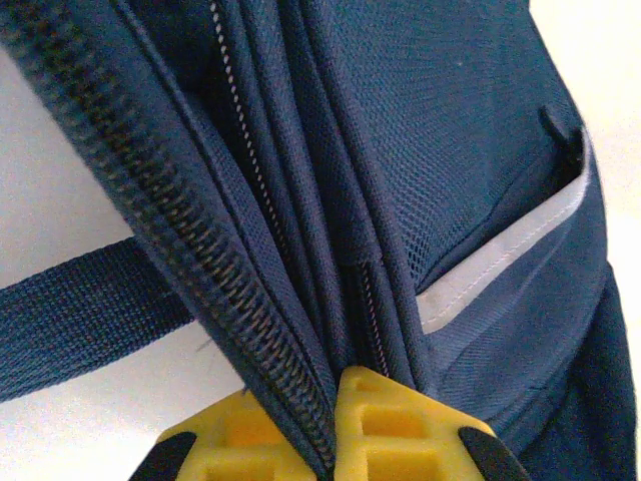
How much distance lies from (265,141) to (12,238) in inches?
3.33

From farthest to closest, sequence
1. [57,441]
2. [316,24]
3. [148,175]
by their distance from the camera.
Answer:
[57,441] > [316,24] > [148,175]

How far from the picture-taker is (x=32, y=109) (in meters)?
0.112

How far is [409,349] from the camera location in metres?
0.094

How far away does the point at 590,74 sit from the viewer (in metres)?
0.453

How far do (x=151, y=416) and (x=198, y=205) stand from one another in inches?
4.49

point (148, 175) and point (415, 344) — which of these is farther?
point (415, 344)

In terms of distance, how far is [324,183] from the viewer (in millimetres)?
84

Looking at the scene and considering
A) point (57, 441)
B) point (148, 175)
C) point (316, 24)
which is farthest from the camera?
point (57, 441)

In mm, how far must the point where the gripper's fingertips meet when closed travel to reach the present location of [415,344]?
23

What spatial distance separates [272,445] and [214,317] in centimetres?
2.2

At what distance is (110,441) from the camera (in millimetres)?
128

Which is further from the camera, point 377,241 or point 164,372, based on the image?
point 164,372

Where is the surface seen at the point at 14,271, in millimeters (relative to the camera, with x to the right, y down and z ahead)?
(-86, 9, 109)

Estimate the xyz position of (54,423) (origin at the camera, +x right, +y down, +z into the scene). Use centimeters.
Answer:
(-8.0, 5.5, 11.7)

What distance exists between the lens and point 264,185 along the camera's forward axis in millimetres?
78

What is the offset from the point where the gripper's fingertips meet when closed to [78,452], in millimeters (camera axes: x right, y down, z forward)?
(-77, 32, 28)

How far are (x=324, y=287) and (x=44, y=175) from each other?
0.092 meters

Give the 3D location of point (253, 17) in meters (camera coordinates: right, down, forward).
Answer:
(-0.013, -0.041, 0.072)

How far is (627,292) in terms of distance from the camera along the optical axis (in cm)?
50.4

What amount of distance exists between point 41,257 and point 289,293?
83 millimetres

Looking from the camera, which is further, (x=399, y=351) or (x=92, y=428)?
(x=92, y=428)

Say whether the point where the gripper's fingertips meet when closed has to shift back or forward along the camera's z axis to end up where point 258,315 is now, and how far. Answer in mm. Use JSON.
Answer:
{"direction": "back", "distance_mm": 33}

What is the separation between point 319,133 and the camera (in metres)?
0.082

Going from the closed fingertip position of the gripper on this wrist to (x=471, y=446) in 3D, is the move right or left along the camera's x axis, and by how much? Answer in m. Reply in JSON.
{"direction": "right", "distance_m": 0.021}

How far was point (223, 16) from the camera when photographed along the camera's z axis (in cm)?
7.1
